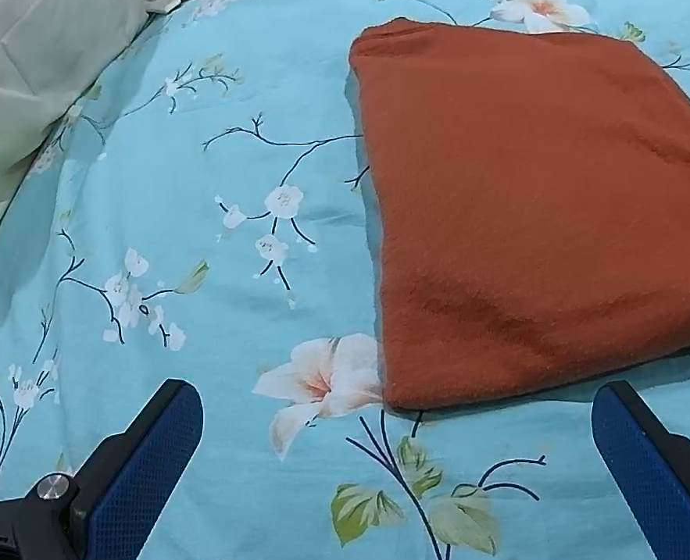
How far is the rust-orange garment seen at (563, 206) from me, looking through this camera, in inches? Tell me briefly.
About 8.9 inches from the camera.
What's the camera depth reading for the light-blue floral bedsheet seen at (219, 222), in inches? Tell me briefly.
Estimated at 12.9 inches.
Which one is less deep in the scene, the point at (188, 252) or the point at (6, 248)? Tell me briefly.
Closer: the point at (188, 252)
What's the length of the vector from the point at (638, 33) to the point at (578, 181), in inches? Tell me briefly.
Best guess: 10.9 inches.
depth from camera for the point at (638, 33)
Measure in inches. Tell me briefly.
Depth: 14.3 inches.
Distance of the rust-orange garment seen at (563, 206) relative to the light-blue floral bedsheet seen at (219, 222), in inches? Answer in a sentence.
I get 8.8 inches.
How far away from the viewer does the point at (232, 400) sit, in inches? Tell me briefly.
Roughly 9.4 inches from the viewpoint.
